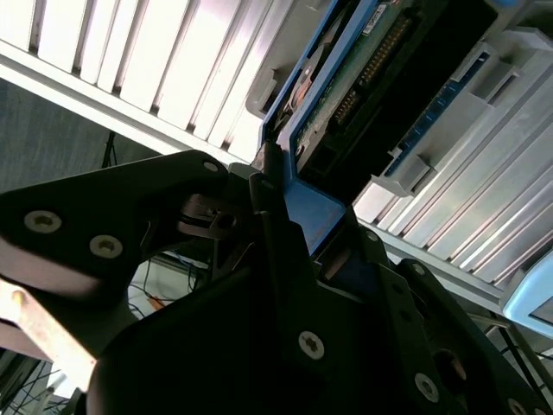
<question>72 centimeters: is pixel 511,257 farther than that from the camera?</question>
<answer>No.</answer>
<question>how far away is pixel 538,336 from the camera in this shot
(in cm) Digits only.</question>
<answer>170.4</answer>
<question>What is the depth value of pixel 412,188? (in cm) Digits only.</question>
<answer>35.7</answer>
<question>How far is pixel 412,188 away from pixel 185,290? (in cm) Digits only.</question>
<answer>122.6</answer>
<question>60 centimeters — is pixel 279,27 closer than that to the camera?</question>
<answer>Yes.</answer>
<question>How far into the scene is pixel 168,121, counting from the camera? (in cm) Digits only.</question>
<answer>35.4</answer>
